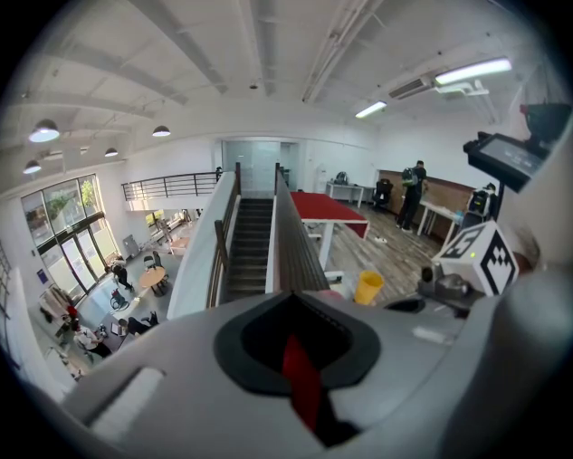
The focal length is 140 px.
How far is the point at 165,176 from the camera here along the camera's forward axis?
137.55 inches

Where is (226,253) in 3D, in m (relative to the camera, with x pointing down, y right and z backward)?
(0.533, -1.334, -2.886)

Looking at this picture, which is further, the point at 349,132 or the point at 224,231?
the point at 349,132

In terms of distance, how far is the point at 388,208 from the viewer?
3516mm

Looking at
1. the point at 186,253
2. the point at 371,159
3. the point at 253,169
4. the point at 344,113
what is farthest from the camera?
the point at 253,169

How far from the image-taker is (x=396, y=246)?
1798 mm

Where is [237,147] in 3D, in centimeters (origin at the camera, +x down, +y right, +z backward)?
(-312.4, -186.5, -451.2)

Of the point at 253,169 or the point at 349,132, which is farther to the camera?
the point at 253,169

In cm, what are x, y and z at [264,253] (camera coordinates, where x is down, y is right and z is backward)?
(57.0, -52.4, -323.7)

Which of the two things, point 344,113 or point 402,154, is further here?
point 344,113

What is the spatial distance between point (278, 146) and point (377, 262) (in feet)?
16.417

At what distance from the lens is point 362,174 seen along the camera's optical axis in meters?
4.054

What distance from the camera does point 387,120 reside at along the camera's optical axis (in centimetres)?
285.2

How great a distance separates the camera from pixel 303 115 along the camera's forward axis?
10.631ft

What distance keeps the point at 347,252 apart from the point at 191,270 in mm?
2207

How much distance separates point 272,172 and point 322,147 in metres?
2.149

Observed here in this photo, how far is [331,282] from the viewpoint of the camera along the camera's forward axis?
1237mm

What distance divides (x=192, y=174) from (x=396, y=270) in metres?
5.229

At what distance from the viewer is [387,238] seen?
2.042 meters

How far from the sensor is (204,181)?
12.253 feet

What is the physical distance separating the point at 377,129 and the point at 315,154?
8.154ft

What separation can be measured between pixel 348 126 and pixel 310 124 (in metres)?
1.208

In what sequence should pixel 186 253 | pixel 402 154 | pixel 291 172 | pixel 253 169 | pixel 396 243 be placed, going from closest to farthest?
1. pixel 186 253
2. pixel 396 243
3. pixel 402 154
4. pixel 253 169
5. pixel 291 172
